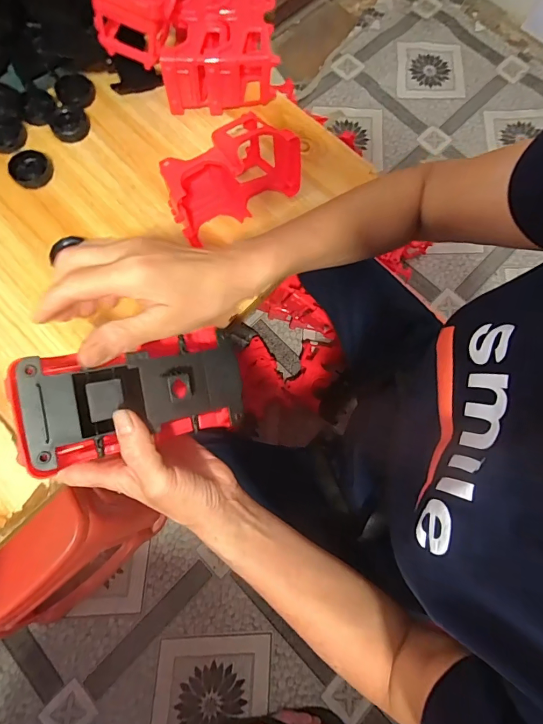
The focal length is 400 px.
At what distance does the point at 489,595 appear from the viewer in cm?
20.9

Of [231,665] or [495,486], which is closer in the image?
[495,486]

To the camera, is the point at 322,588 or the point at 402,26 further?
the point at 402,26

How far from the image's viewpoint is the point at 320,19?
1.270 metres

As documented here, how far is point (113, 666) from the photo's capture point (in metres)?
0.820

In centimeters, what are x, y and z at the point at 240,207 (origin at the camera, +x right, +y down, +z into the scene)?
(-3.8, -18.9, 48.5)

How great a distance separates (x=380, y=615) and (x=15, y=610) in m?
0.534

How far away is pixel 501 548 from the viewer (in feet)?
0.689

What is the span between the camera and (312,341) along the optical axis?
1.027 m

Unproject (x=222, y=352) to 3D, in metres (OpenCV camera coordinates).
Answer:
(-0.039, -0.008, 0.315)

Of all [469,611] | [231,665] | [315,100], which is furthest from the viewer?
[315,100]

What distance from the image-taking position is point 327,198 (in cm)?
50.8

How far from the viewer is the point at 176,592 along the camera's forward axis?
85.9 centimetres

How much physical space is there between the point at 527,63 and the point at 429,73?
0.330m

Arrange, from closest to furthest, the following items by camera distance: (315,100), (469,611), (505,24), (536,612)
1. (536,612)
2. (469,611)
3. (315,100)
4. (505,24)

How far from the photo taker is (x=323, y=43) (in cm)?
132.2

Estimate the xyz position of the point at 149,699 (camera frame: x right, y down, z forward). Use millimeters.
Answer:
(-241, 662, 814)

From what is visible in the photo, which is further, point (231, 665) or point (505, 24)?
point (505, 24)

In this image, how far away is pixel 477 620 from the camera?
210 mm

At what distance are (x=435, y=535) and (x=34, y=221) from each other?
51.7 centimetres

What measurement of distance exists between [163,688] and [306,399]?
0.644 m

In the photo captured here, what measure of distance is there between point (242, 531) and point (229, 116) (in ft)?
1.650

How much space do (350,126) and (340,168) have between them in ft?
2.753
